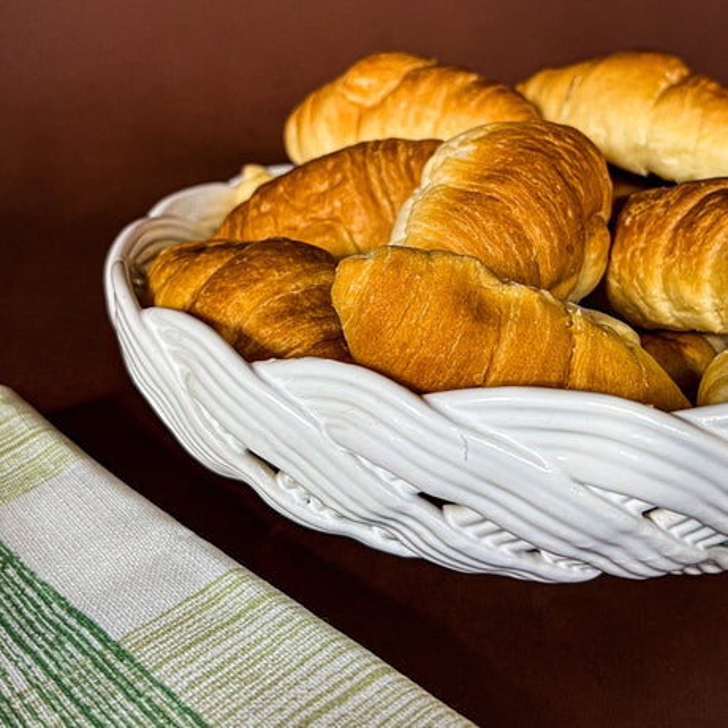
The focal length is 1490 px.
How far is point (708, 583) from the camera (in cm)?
47.7
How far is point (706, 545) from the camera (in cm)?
42.4
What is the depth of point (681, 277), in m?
0.50
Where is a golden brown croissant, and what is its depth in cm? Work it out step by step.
Position in the image: (483, 331)
Edges: (331, 290), (689, 404)
Apparent span = sqrt((689 - 331)^2 + (404 - 290)^2) = 376 px
True span: about 11.0 cm
Distance from the camera = focal length * true span / apparent span = 1490 * 11.0 / 376 = 43.6 cm
